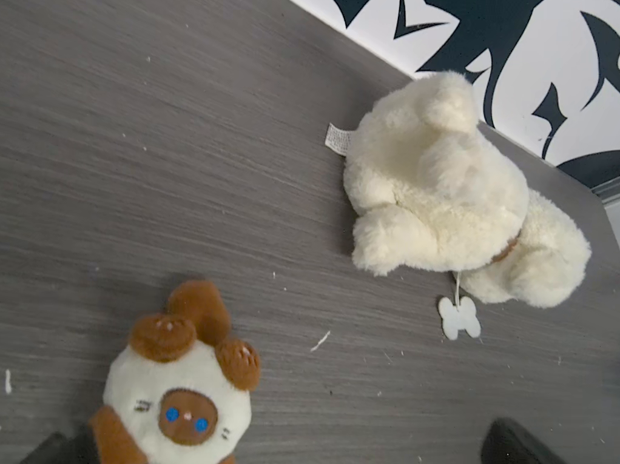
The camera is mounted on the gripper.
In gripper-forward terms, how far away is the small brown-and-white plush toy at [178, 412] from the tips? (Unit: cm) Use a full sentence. The approach-axis offset between the TCP and the small brown-and-white plush toy at [178, 412] is 6.7 centimetres.
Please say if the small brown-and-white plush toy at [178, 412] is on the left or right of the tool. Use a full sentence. The small brown-and-white plush toy at [178, 412] lies to the gripper's left.
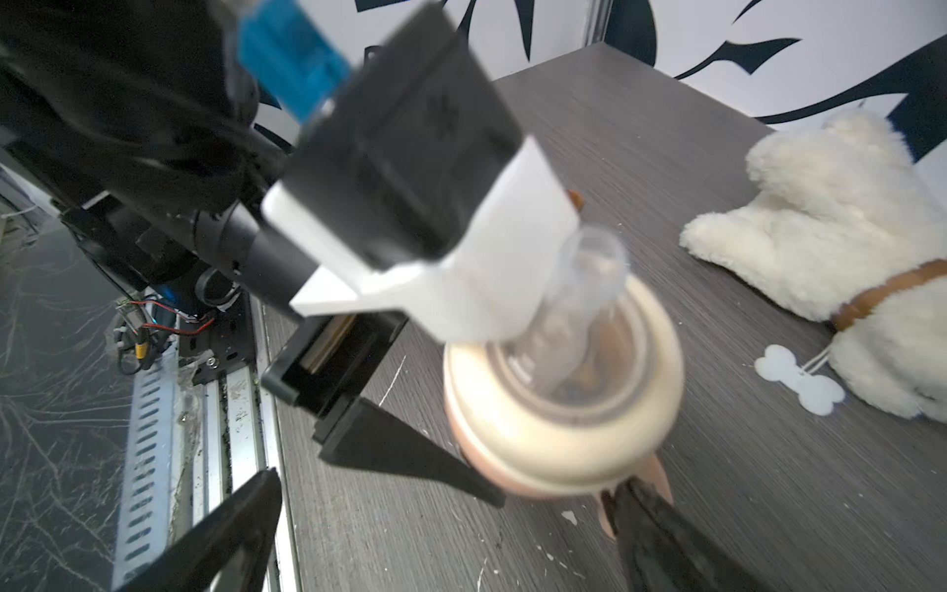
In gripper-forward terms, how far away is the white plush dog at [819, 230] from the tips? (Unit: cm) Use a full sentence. The approach-axis offset between the TCP and the white plush dog at [819, 230] is 19.5 centimetres.
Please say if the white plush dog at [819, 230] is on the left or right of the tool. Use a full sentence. The white plush dog at [819, 230] lies to the gripper's right.
